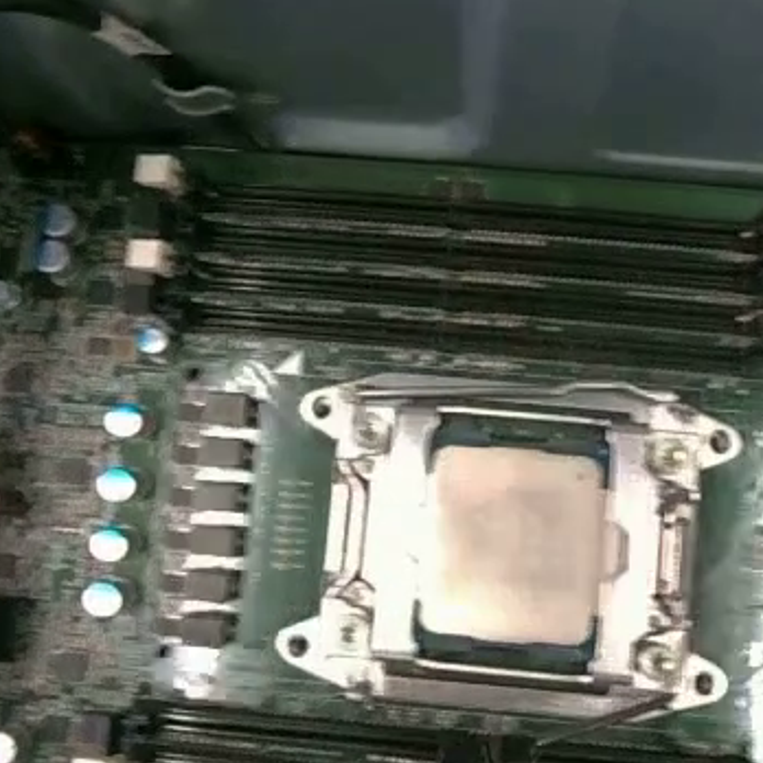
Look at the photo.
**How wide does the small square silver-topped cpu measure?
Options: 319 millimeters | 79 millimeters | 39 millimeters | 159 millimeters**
39 millimeters

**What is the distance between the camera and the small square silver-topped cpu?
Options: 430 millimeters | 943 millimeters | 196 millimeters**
196 millimeters

